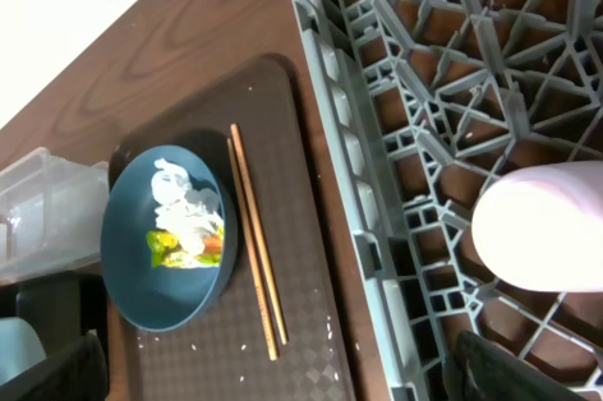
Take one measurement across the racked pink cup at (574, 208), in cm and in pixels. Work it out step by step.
True size ≈ 5.8 cm
Endpoints: (574, 162), (574, 291)
Apparent size = 291 - 162 = 129 px
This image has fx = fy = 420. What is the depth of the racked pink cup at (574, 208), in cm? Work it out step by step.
Distance = focal length × true size / apparent size = 420 × 5.8 / 129 = 18.9 cm
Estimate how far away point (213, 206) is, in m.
0.438
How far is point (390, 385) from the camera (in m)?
0.247
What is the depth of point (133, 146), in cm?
55.9
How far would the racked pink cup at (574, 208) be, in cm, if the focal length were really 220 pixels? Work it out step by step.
Distance = focal length × true size / apparent size = 220 × 5.8 / 129 = 9.9 cm
